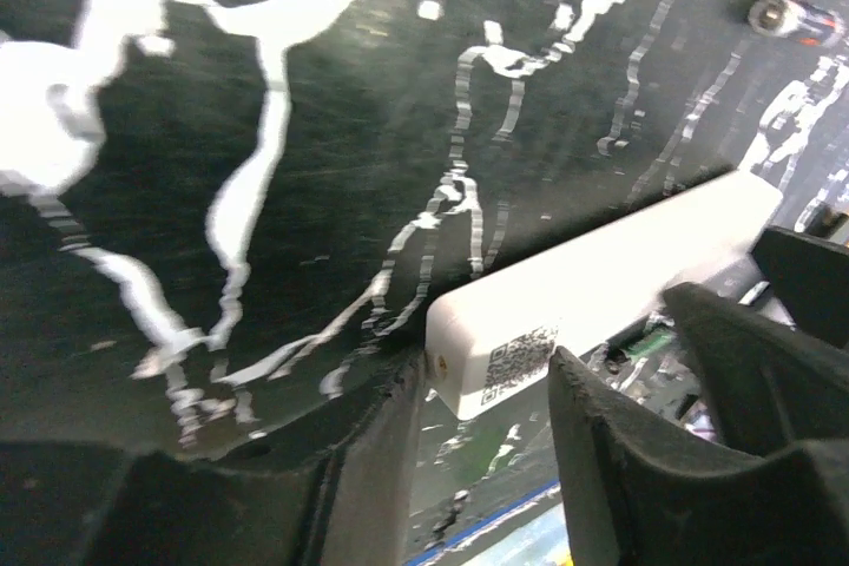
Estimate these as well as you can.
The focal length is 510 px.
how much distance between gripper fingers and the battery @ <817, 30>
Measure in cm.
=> 13.8 cm.
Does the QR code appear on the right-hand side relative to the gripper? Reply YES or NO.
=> YES.
